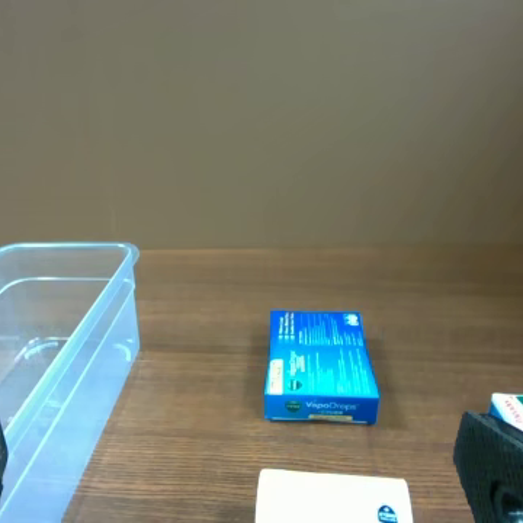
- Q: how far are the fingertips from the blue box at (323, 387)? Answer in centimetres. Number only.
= 26.0
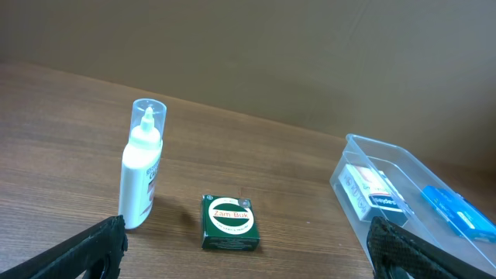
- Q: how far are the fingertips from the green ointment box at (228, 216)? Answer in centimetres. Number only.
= 20.8
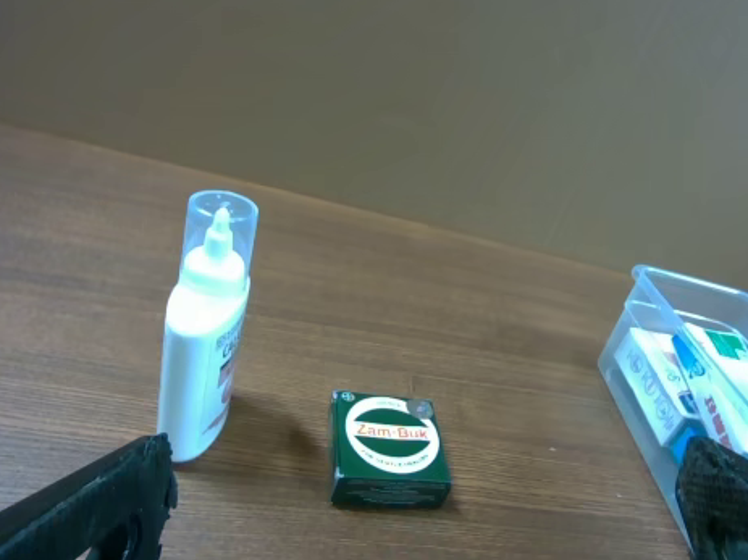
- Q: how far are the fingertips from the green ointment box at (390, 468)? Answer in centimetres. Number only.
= 19.9
